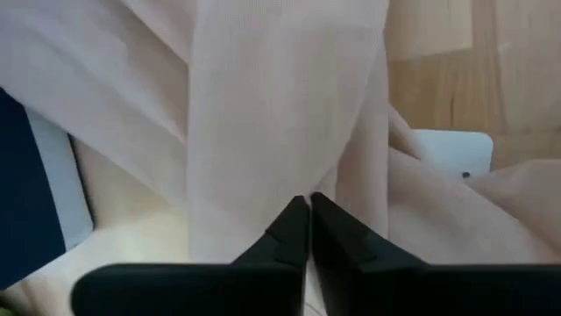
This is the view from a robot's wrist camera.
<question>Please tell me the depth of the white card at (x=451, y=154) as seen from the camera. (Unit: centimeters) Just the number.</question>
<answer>11.8</answer>
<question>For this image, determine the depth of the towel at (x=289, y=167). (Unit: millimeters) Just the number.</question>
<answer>134</answer>
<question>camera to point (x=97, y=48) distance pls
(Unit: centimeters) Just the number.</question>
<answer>16.2</answer>
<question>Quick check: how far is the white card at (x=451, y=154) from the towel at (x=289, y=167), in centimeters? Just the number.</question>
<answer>7.0</answer>
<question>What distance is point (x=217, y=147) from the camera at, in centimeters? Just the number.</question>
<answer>14.3</answer>
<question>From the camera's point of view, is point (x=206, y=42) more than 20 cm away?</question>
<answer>no</answer>
